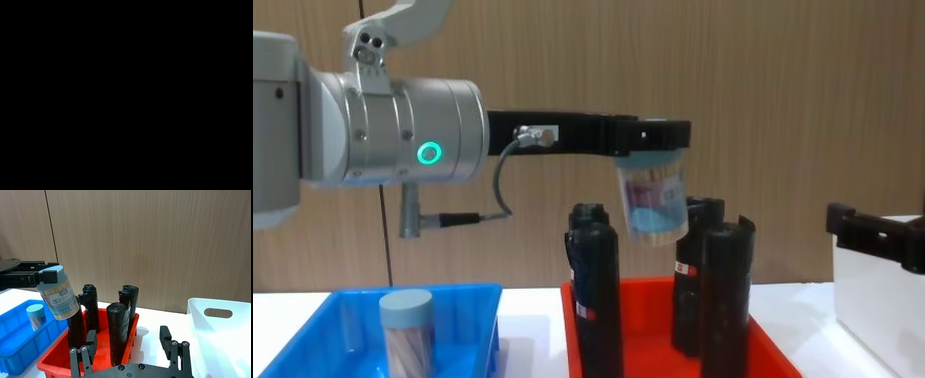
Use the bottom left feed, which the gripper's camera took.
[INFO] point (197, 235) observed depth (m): 0.496
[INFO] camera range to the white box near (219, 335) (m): 0.477
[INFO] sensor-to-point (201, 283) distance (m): 0.545
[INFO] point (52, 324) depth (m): 0.454
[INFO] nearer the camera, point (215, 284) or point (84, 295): point (84, 295)
